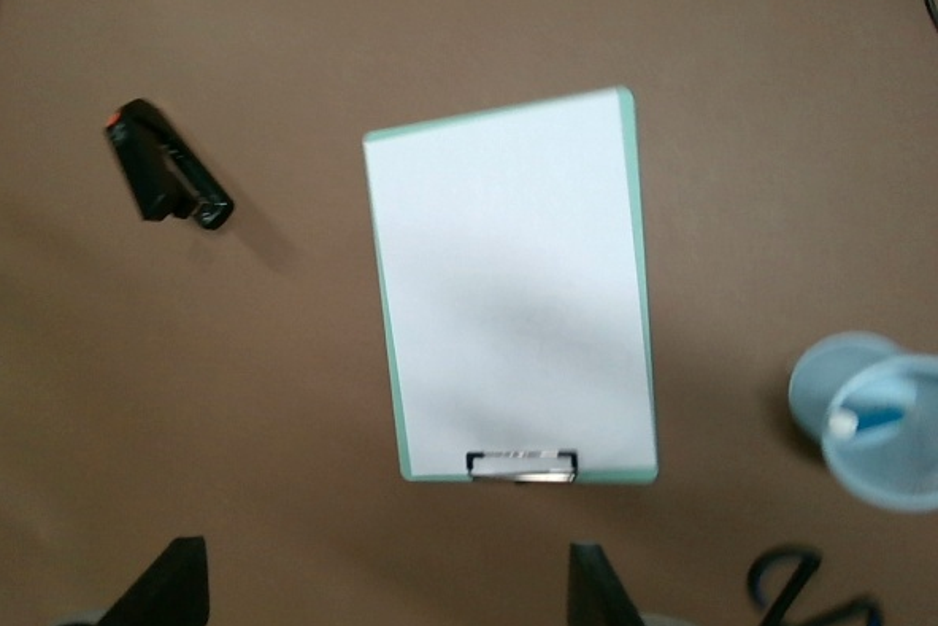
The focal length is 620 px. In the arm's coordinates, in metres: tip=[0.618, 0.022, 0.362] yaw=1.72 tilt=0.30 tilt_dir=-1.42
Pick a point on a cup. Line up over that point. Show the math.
Cup: pixel (886, 440)
Where the gripper would land: (547, 356)
Gap right in the image ≈ 0.243 m
Gap up in the image ≈ -0.052 m
Image right, in the arm's axes = (cos(yaw), sin(yaw)) = (cos(1.72), sin(1.72)) = (-0.149, 0.989)
Image up, in the arm's axes = (-sin(yaw), cos(yaw)) = (-0.989, -0.149)
Move = gap right × image right + gap up × image up = 0.243 × (-0.149, 0.989) + (-0.052) × (-0.989, -0.149) = (0.015, 0.248) m
Target = tip + move = (0.618, 0.022) + (0.015, 0.248) = (0.633, 0.270) m
Distance to move = √(0.015² + 0.248²) = 0.248 m
Lined up before the move (within 0.02 m)? 0.248 ≥ 0.02, so no
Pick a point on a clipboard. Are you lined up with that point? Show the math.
Clipboard: pixel (505, 210)
Where the gripper would land: (547, 356)
Gap right in the image ≈ -0.035 m
Gap up in the image ≈ 0.119 m
Image right, in the arm's axes = (cos(yaw), sin(yaw)) = (cos(1.72), sin(1.72)) = (-0.149, 0.989)
Image up, in the arm's axes = (-sin(yaw), cos(yaw)) = (-0.989, -0.149)
Move = gap right × image right + gap up × image up = -0.035 × (-0.149, 0.989) + 0.119 × (-0.989, -0.149) = (-0.112, -0.052) m
Target = tip + move = (0.618, 0.022) + (-0.112, -0.052) = (0.506, -0.030) m
Distance to move = √((-0.112)² + (-0.052)²) = 0.123 m
Lined up (within 0.02 m)? 0.123 ≥ 0.02, so no
